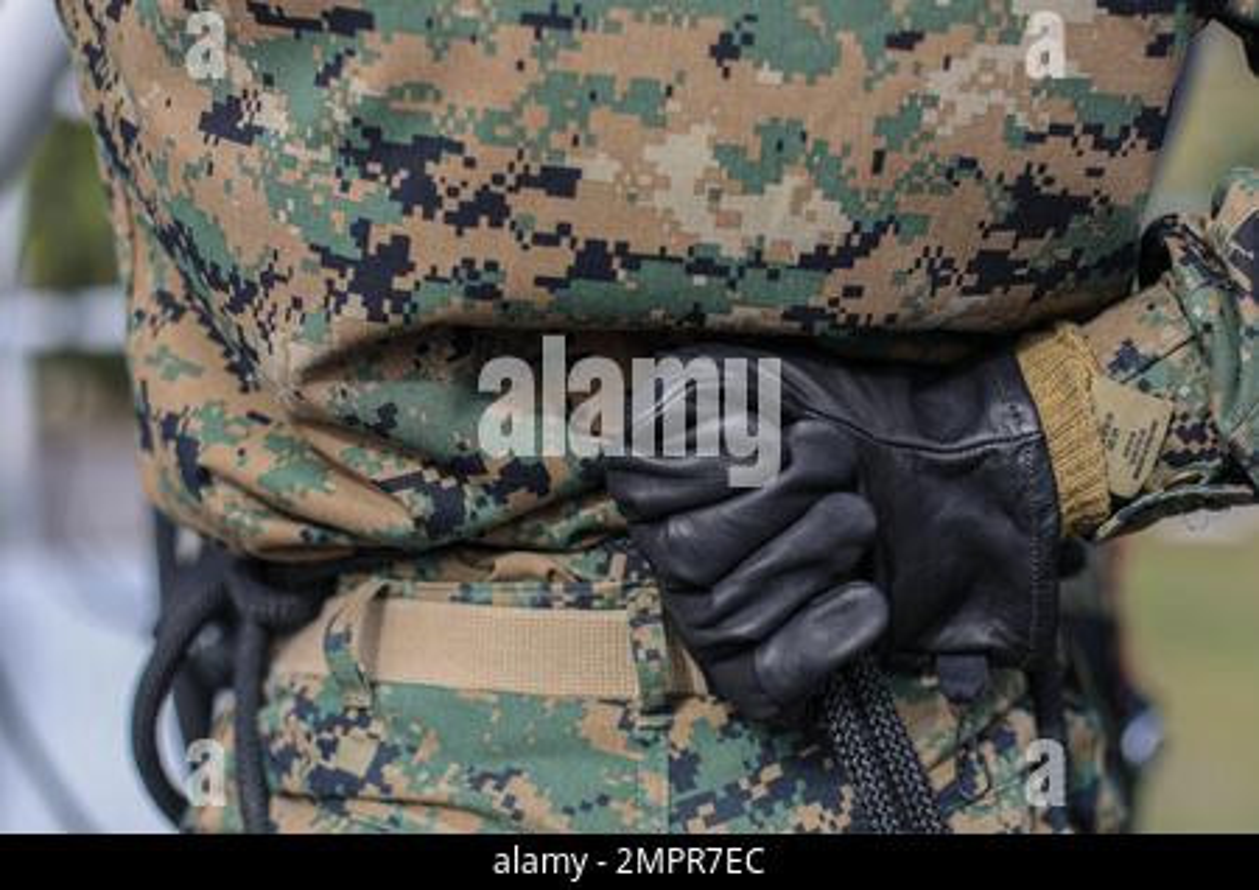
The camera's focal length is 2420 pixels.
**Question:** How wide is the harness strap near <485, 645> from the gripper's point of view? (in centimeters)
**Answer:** 3.6 centimeters.

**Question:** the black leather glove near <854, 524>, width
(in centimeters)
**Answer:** 12.4 centimeters.

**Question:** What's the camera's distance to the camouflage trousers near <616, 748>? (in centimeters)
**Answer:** 102.4 centimeters.

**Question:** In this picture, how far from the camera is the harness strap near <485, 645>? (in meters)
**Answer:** 1.026 meters.

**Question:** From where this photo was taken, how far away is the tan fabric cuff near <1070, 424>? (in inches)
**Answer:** 39.3 inches.

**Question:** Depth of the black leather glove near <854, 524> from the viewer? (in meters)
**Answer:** 0.965 meters.

